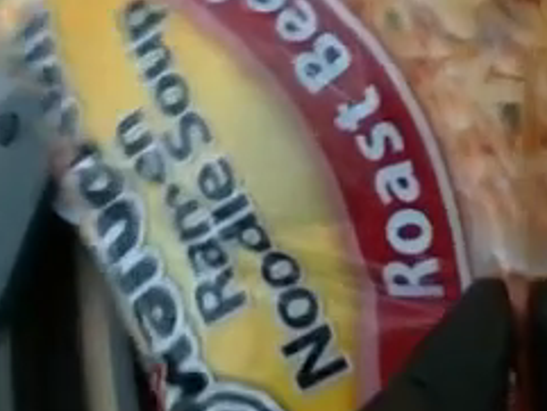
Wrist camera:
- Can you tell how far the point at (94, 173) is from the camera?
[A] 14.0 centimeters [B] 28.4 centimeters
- [A] 14.0 centimeters
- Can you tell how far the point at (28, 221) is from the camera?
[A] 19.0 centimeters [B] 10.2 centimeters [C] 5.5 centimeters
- [A] 19.0 centimeters
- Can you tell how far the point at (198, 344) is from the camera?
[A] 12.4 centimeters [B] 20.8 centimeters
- [A] 12.4 centimeters
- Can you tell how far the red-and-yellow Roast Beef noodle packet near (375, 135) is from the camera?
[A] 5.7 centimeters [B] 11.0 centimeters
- [B] 11.0 centimeters
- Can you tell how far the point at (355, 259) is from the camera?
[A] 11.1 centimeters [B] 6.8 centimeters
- [A] 11.1 centimeters
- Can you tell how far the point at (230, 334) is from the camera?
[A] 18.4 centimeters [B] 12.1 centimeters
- [B] 12.1 centimeters
